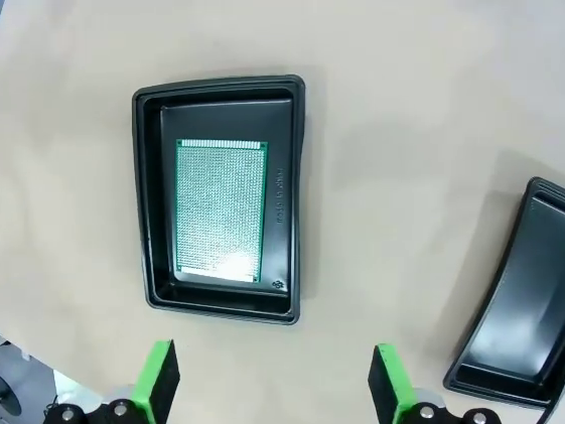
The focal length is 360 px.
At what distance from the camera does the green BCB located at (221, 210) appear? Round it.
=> 30 centimetres
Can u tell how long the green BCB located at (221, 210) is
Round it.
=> 12 centimetres
